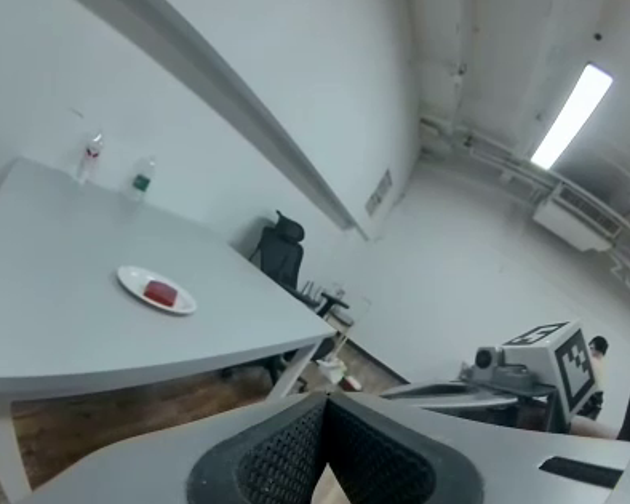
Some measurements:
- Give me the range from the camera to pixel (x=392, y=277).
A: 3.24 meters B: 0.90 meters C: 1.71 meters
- A
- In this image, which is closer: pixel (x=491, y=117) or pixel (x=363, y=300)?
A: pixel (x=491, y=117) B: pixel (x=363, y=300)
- A
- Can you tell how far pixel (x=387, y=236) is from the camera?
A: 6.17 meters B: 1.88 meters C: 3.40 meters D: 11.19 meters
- C
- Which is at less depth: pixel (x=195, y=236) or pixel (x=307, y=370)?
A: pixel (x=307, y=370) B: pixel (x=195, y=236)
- B
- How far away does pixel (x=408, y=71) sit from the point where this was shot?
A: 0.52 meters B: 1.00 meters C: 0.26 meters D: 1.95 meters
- D
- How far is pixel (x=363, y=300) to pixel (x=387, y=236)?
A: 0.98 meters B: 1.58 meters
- A
